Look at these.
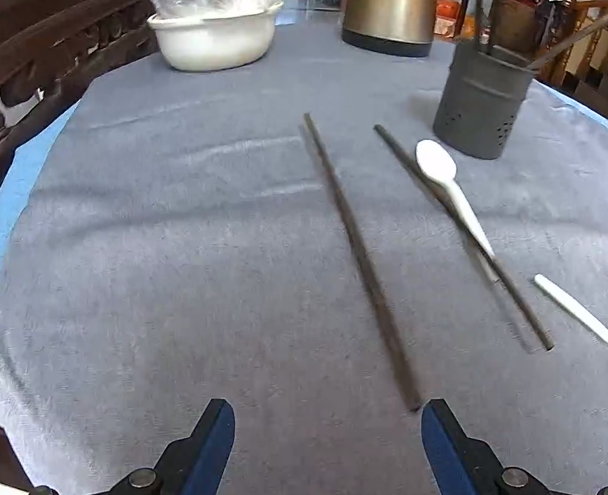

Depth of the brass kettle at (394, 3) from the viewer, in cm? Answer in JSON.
{"estimate_cm": 43.8}
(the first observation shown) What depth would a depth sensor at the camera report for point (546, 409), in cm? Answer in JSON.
{"estimate_cm": 15.3}
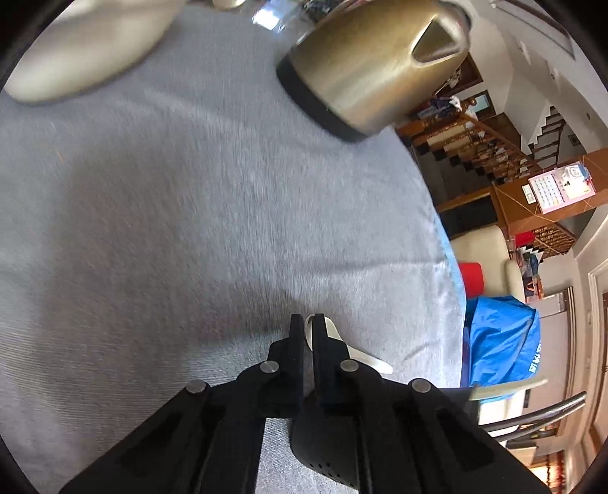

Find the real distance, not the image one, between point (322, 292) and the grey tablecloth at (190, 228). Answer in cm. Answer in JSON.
{"estimate_cm": 10.3}
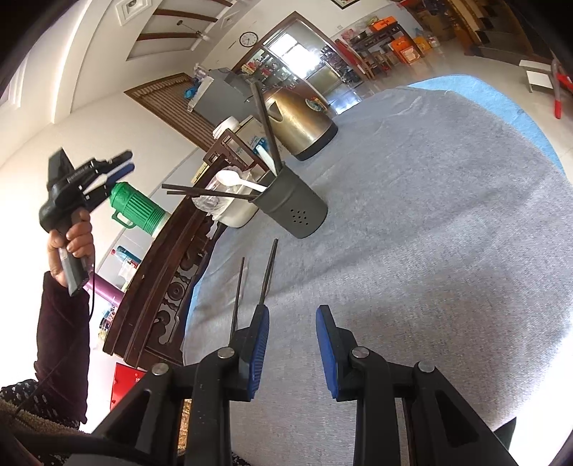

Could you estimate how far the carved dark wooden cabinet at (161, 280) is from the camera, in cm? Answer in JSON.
{"estimate_cm": 58.4}
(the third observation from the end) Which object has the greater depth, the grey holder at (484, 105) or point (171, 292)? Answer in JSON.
{"estimate": "grey holder at (484, 105)"}
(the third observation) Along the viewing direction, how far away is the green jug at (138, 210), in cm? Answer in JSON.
{"estimate_cm": 71.7}
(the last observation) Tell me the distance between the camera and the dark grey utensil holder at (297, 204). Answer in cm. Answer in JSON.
{"estimate_cm": 29.6}
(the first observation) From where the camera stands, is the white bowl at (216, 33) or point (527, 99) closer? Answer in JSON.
{"estimate": "white bowl at (216, 33)"}
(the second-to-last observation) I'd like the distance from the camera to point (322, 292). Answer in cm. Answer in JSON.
{"estimate_cm": 17.2}
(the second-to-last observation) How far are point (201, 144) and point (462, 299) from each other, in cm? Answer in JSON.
{"estimate_cm": 51.0}
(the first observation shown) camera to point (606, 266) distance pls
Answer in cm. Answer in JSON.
{"estimate_cm": 23.2}
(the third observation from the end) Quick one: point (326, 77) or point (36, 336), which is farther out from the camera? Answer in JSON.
{"estimate": "point (326, 77)"}
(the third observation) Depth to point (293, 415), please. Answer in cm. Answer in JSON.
{"estimate_cm": 16.8}
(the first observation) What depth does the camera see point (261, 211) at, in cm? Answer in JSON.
{"estimate_cm": 24.5}
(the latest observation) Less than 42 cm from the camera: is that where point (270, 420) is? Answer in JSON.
{"estimate": true}
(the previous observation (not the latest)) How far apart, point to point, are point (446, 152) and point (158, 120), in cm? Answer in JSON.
{"estimate_cm": 334.9}
